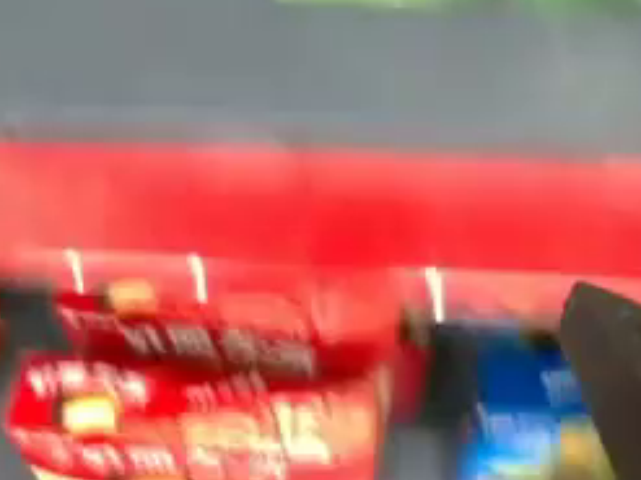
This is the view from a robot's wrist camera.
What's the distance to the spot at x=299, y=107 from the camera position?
26.7 centimetres
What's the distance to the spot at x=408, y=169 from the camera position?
26.4 centimetres
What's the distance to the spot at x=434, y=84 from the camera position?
27.6 centimetres
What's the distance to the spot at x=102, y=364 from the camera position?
52.2 centimetres
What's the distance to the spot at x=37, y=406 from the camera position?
51.0 centimetres
